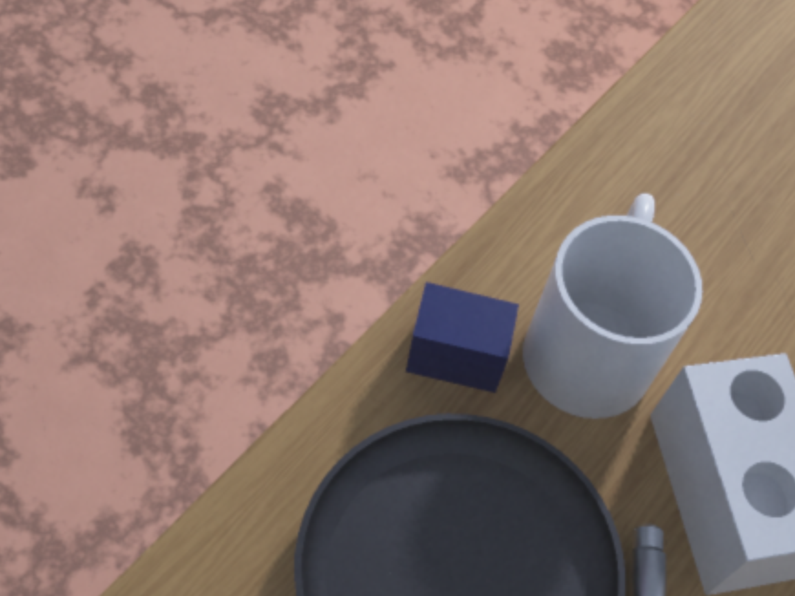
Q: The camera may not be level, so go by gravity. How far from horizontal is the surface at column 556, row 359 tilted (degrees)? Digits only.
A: 90
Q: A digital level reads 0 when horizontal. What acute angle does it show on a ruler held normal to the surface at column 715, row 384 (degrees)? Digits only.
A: 90
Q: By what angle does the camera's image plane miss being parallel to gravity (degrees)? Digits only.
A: 58
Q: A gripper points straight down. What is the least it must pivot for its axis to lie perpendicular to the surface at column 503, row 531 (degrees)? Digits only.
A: 0
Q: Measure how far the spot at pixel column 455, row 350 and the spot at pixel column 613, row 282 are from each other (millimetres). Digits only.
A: 97
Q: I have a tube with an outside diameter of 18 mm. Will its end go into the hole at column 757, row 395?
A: yes
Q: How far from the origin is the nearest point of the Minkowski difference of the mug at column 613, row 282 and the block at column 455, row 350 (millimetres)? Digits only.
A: 9
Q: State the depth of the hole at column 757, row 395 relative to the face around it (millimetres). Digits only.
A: 24
